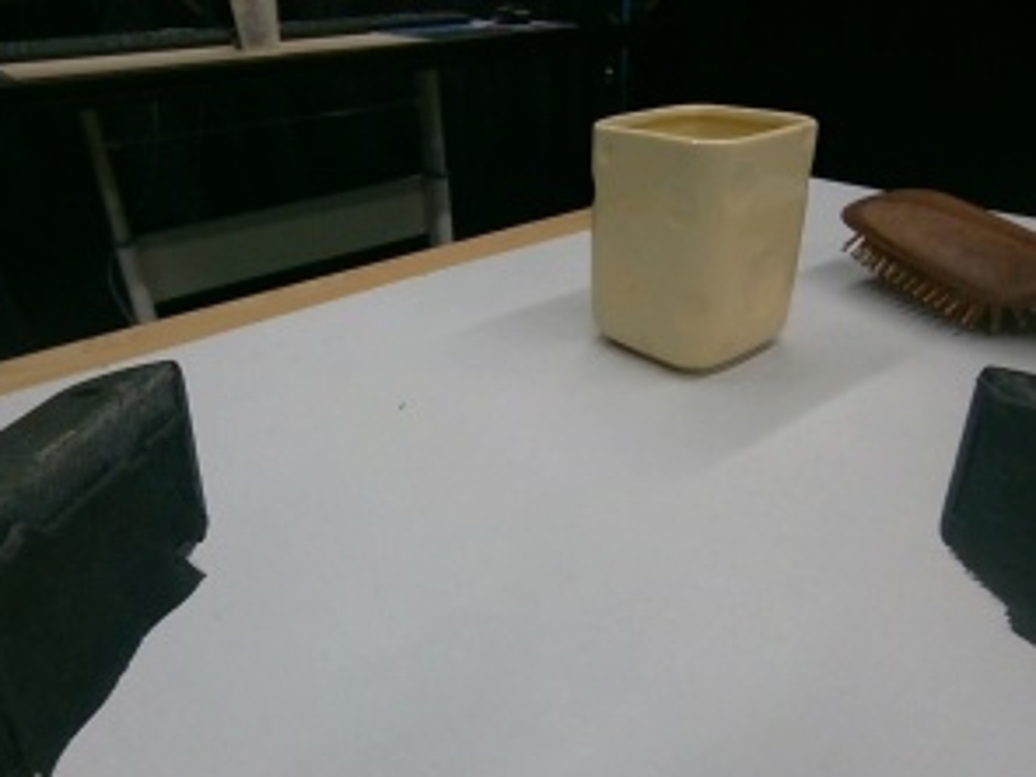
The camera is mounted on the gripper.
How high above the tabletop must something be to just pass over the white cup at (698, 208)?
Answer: 110 mm
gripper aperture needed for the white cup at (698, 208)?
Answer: 95 mm
